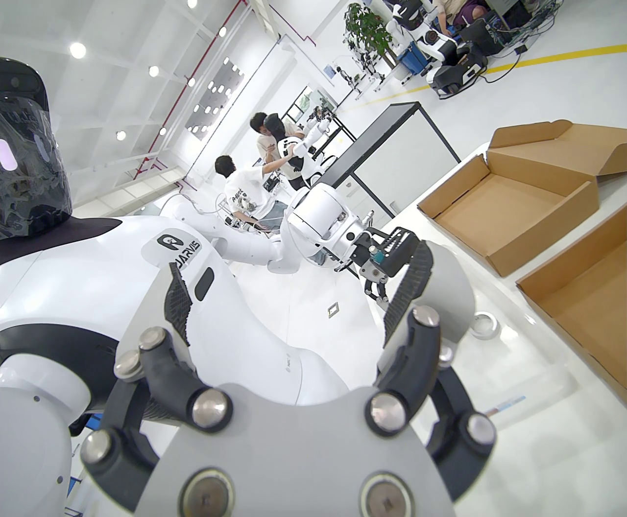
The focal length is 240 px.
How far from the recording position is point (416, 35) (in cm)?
240.1

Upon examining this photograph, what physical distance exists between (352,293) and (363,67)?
416.6 cm

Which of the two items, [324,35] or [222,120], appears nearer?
[324,35]

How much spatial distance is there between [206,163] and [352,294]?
5215 millimetres

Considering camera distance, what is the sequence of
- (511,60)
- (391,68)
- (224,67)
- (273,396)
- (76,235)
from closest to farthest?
(76,235), (273,396), (511,60), (391,68), (224,67)

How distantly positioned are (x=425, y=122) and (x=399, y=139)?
0.382 ft

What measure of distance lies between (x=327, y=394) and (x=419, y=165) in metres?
0.997

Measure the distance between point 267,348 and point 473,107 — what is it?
125.75 inches

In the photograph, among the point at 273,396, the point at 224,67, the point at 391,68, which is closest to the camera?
the point at 273,396

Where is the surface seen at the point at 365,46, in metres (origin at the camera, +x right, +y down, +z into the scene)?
(1.054, -3.302, 3.553)

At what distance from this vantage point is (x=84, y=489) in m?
1.941

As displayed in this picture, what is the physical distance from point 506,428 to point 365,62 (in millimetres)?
5248

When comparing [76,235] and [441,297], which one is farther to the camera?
[76,235]

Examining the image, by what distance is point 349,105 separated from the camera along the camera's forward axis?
460.8 cm

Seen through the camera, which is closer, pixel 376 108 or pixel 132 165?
pixel 376 108

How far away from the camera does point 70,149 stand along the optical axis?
375.8 centimetres

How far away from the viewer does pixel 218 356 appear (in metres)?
0.331

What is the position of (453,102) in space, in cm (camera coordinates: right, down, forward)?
(194.4, -189.6, 278.8)

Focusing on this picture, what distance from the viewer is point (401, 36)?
2.552 metres

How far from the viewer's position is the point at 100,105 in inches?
147.42

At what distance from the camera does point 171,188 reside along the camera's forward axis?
5623mm

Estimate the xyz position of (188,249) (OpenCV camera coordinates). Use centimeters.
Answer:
(-16.4, -0.3, 34.7)

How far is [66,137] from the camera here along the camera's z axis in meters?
3.573
